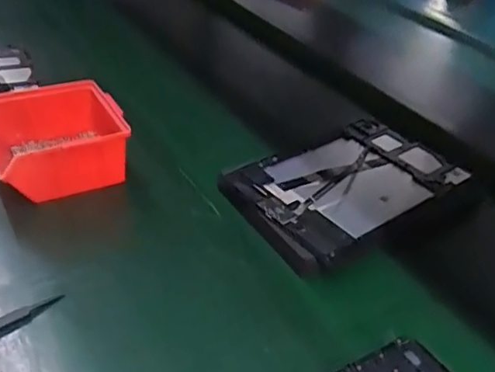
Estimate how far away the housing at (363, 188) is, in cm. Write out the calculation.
Edges: (218, 177), (476, 196)
True size ≈ 27.8 cm
Apparent size = √((476 − 218)² + (196 − 177)²) = 259 px
Focal length ≈ 550 px
Distance = focal length × true size ÷ apparent size = 550 × 27.8 ÷ 259 = 59.0 cm
